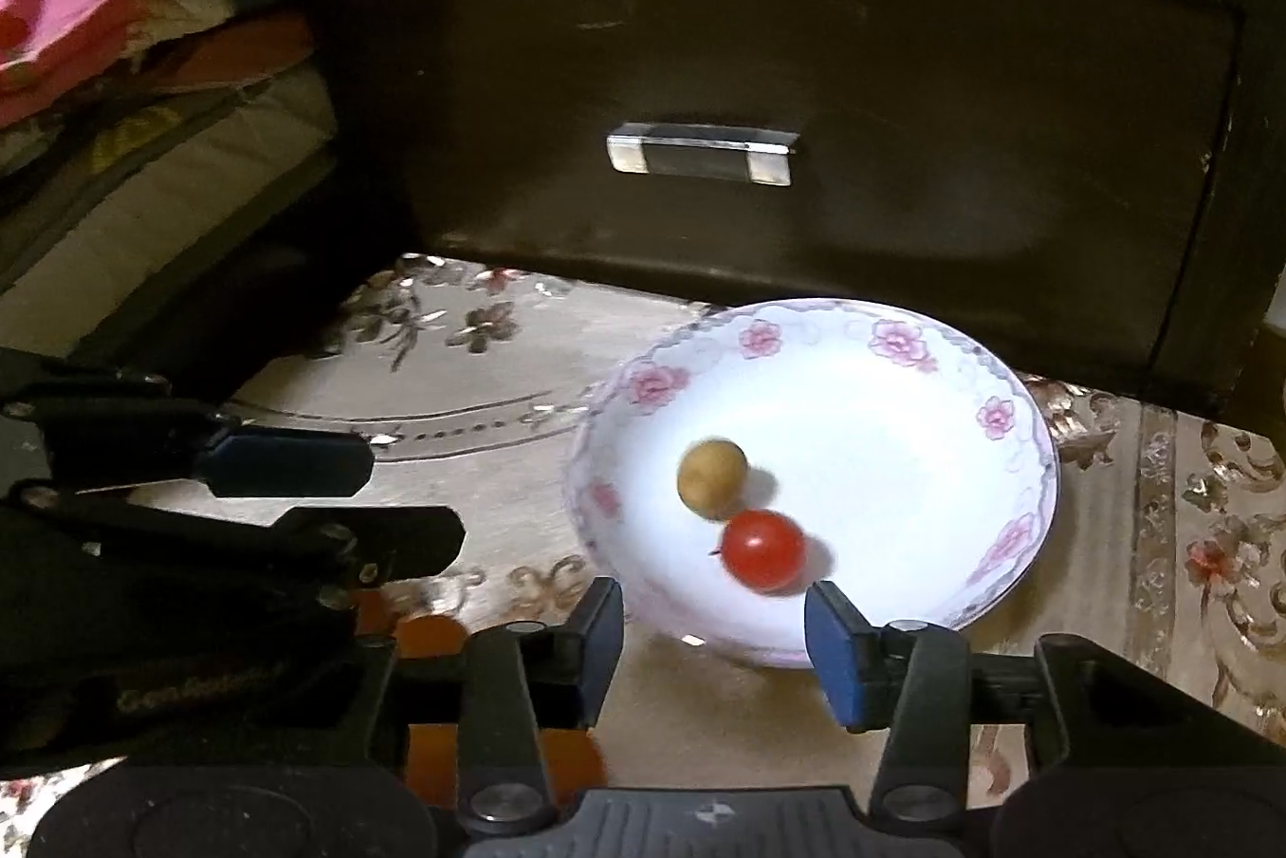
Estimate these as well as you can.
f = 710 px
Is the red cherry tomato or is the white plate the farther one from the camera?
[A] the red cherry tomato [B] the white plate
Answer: [B]
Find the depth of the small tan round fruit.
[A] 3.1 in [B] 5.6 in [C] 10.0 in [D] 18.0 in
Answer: [C]
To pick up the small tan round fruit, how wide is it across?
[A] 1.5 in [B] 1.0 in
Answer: [B]
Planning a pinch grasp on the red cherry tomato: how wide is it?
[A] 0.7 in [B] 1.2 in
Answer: [B]
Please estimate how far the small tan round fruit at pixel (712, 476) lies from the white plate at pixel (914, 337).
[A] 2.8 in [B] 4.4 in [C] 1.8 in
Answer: [B]
